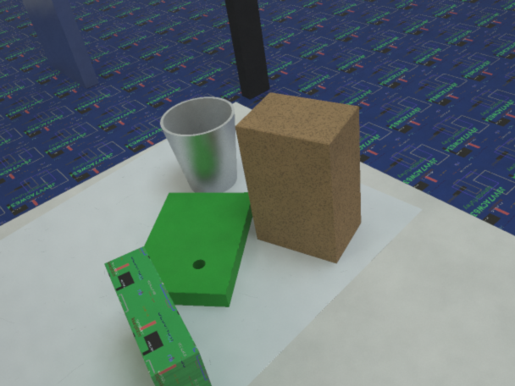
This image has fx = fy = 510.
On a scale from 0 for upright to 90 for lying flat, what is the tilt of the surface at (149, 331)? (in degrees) 90
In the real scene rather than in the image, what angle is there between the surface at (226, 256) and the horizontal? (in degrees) 0
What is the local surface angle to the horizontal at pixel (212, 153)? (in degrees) 82
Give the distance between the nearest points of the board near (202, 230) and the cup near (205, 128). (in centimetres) 1.4
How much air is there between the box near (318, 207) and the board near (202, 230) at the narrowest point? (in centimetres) 1.1
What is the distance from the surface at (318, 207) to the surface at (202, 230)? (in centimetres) 13.4
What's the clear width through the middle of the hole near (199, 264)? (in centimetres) 1.2
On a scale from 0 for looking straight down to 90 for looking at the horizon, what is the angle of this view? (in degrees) 52
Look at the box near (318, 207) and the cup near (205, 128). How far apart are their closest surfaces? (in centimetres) 6.2
